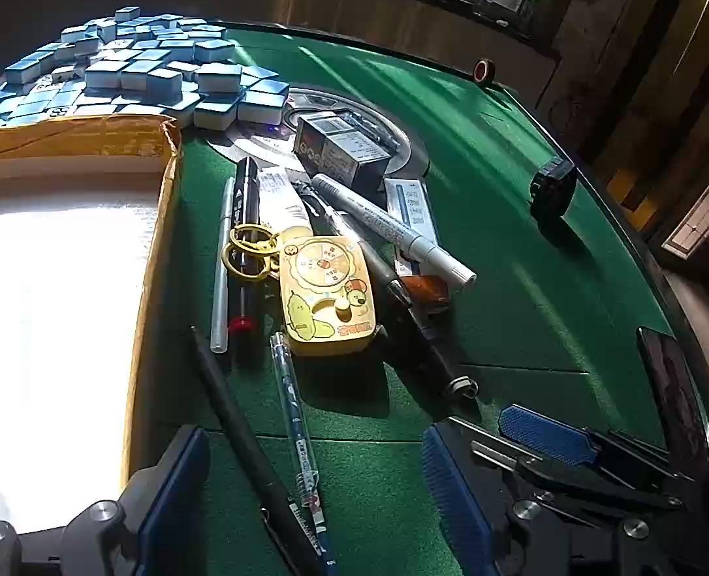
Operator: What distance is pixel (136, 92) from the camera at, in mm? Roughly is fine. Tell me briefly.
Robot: Approximately 315 mm.
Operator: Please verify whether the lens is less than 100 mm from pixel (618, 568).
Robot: Yes
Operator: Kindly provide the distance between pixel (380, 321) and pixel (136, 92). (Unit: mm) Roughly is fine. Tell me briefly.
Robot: Just about 319 mm.
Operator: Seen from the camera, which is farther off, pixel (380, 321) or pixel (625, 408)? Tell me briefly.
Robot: Pixel (625, 408) is further.
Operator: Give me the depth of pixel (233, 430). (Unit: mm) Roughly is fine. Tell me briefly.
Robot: Estimated at 161 mm.
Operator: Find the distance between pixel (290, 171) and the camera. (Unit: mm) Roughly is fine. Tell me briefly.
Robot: Roughly 311 mm from the viewpoint.
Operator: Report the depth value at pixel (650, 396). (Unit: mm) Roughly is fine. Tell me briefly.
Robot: It's about 269 mm away.
